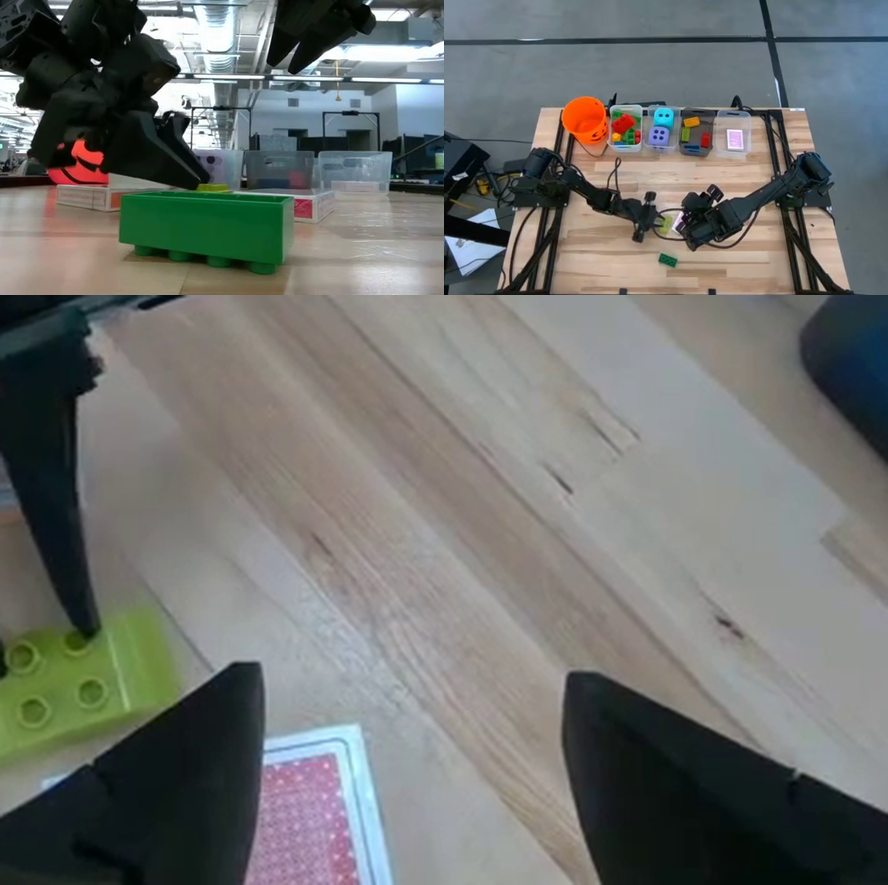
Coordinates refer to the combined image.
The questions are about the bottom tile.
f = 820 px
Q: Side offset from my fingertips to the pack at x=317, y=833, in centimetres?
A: Just about 1.7 centimetres left.
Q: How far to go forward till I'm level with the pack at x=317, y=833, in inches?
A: Roughly 3.6 inches ahead of the tips.
